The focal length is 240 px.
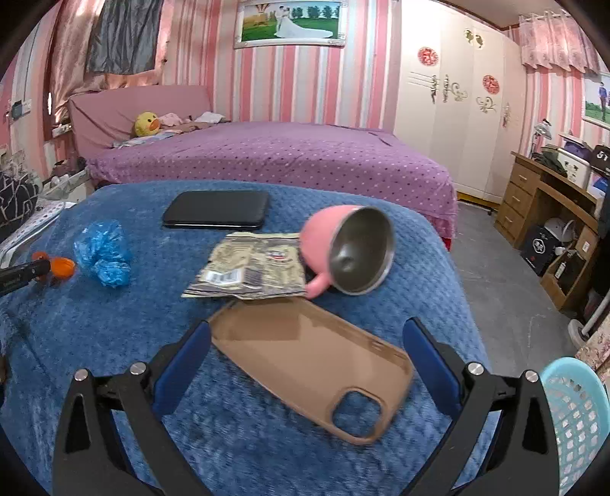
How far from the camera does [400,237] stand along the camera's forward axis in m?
0.28

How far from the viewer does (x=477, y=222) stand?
1675 millimetres

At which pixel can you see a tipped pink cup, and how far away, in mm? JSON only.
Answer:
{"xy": [343, 247], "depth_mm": 250}

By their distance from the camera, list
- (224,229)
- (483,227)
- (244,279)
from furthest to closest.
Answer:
(483,227) > (224,229) > (244,279)

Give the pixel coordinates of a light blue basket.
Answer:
(572, 420)

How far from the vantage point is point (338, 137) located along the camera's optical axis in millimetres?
1243

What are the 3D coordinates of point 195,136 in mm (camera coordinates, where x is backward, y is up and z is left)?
(-1297, 749, 728)

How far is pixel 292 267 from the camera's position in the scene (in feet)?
0.68

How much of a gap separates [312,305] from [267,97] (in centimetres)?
292.9

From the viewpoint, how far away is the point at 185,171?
0.92 meters

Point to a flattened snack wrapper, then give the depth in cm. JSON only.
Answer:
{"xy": [252, 266], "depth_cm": 19.5}

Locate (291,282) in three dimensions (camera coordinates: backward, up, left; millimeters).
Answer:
(-186, -26, 11)

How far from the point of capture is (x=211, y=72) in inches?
86.41

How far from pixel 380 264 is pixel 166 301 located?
0.679 ft

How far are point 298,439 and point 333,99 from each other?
2.90m

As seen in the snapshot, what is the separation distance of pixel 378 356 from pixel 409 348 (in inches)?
2.41

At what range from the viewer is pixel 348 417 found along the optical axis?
0.387ft

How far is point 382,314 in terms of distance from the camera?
0.603ft

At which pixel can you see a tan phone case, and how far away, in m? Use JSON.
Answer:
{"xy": [313, 359], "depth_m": 0.152}

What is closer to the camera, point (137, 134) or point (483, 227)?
point (137, 134)

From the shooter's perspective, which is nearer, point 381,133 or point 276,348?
point 276,348
